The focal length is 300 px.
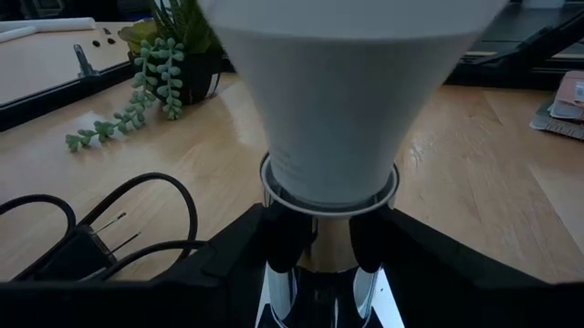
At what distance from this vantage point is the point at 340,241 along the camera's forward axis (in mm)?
86

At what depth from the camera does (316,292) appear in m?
0.10

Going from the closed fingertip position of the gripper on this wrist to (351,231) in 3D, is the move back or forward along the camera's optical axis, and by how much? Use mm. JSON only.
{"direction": "back", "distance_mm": 24}

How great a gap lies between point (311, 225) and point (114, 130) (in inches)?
11.26

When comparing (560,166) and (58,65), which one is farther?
(58,65)

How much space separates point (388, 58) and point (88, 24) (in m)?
0.97

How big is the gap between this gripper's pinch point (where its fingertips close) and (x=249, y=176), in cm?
12.9

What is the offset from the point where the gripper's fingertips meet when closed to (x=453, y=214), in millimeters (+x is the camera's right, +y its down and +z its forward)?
(86, 11, 69)

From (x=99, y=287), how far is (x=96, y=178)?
239 millimetres

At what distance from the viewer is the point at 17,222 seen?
0.646ft

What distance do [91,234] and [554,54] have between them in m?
0.45

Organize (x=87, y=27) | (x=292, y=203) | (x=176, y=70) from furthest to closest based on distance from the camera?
(x=87, y=27) → (x=176, y=70) → (x=292, y=203)

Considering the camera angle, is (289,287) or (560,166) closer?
(289,287)

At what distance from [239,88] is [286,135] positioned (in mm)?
336

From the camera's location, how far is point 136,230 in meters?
0.19

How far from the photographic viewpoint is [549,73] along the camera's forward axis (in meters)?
0.31

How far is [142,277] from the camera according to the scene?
0.16 metres

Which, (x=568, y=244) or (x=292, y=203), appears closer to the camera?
(x=292, y=203)

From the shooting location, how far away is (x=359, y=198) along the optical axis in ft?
0.26

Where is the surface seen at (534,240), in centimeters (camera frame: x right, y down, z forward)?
(13.2, 4.1, 16.1)

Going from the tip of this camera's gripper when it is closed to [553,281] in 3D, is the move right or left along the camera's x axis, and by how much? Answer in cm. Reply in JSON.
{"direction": "right", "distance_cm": 11.4}

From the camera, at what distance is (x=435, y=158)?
22.8 cm

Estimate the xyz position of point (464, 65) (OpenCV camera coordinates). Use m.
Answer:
(0.197, -0.117, 0.340)

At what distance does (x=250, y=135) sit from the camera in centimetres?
28.0

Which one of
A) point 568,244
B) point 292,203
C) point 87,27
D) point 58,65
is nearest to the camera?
point 292,203

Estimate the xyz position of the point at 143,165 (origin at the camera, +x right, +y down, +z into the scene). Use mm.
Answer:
(-125, 0, 245)

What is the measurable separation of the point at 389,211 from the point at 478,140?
19.8cm
